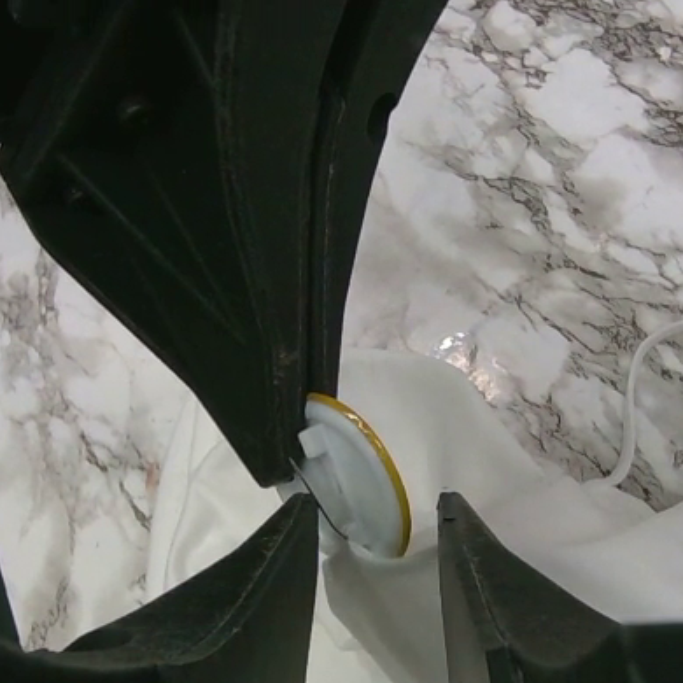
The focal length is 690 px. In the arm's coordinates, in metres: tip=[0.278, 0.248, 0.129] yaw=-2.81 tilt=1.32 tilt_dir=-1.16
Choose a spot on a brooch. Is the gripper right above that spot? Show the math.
Brooch: at (359, 477)
Spot straight below the gripper: (376, 509)
Error right in the picture ~ 0.002 m
Error up in the picture ~ 0.003 m
Picture right, in the arm's axes = (cos(yaw), sin(yaw)) = (cos(-2.81), sin(-2.81)) = (-0.946, -0.326)
Picture up, in the arm's axes = (-sin(yaw), cos(yaw)) = (0.326, -0.946)
Move = error right * picture right + error up * picture up = 0.002 * (-0.946, -0.326) + 0.003 * (0.326, -0.946) = (-0.001, -0.003) m
Goal = tip + move = (0.278, 0.248) + (-0.001, -0.003) = (0.277, 0.245) m
Distance to move = sqrt((-0.001)**2 + (-0.003)**2) = 0.003 m
Lined up (within 0.02 m)? 0.003 < 0.02, so yes
